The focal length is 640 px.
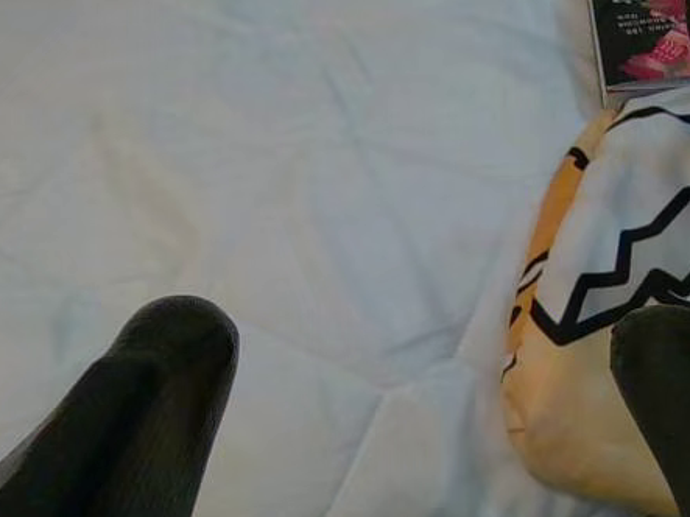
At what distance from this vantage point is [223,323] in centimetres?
9.7

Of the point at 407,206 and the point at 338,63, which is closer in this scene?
the point at 407,206

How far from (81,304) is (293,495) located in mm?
132

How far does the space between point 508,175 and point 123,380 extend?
25.5cm

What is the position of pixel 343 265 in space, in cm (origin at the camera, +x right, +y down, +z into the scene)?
(0.0, 0.4, 28.6)

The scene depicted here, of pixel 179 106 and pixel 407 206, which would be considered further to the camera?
pixel 179 106

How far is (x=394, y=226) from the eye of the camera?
294mm

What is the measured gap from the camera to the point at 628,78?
302mm

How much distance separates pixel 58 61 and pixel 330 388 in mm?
290

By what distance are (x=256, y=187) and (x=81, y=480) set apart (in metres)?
0.266

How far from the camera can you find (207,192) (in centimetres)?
32.2

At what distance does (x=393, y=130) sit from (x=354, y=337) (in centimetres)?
12.0

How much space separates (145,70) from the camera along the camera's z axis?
389mm

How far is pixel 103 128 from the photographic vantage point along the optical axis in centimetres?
36.2

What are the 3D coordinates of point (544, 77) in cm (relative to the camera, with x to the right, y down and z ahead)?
(10.7, -9.7, 33.4)

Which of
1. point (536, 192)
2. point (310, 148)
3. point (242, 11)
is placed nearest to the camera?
point (536, 192)

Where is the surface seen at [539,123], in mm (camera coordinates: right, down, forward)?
(98, -68, 316)

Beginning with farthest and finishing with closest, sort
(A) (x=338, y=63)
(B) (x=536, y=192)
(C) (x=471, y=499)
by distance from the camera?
(A) (x=338, y=63) → (B) (x=536, y=192) → (C) (x=471, y=499)

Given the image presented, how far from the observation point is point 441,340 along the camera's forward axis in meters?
0.262

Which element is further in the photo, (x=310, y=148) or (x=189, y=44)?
(x=189, y=44)

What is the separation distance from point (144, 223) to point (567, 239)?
20.0 centimetres

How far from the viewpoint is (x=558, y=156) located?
30.0 centimetres

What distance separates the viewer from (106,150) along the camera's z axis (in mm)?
351
